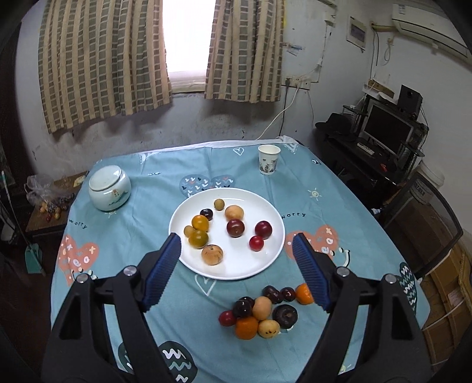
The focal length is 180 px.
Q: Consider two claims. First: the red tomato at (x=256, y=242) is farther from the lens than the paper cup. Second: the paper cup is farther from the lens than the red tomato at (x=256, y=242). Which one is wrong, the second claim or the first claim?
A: The first claim.
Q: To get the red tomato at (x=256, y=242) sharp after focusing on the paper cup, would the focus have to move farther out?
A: No.
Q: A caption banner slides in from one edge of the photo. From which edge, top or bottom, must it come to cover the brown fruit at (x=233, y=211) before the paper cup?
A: Bottom.
